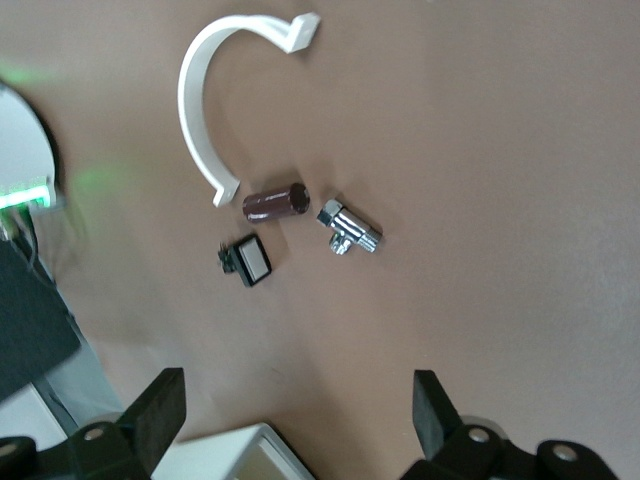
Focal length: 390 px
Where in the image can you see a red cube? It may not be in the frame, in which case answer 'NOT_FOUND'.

NOT_FOUND

